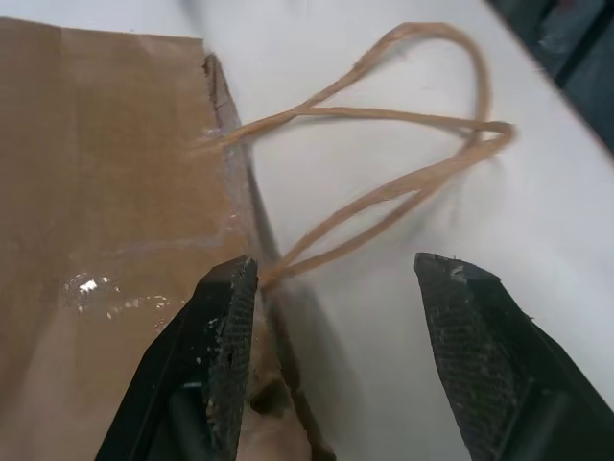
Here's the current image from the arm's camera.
Is pixel [239, 167] farther from the camera than pixel [470, 401]? Return a boolean. -> True
Estimate how far from the lens pixel [354, 135] is. Answer in a sentence. -> From where the picture was taken, pixel [354, 135] is about 15 cm away.
Pixel [359, 380] is how far from the camera? Answer in a sentence. -> The distance between the lens and pixel [359, 380] is 12 cm.
If I'm looking through this camera, how far away is pixel [199, 415]? Answer in a sentence. -> In camera coordinates, pixel [199, 415] has a depth of 6 cm.
Depth reading at pixel [76, 284]? Answer in a sentence. -> The z-distance from the camera to pixel [76, 284] is 12 cm.
Tell me how far into the scene pixel [490, 289] sits, measured from the camera. Answer in a sentence. -> Pixel [490, 289] has a depth from the camera of 7 cm.
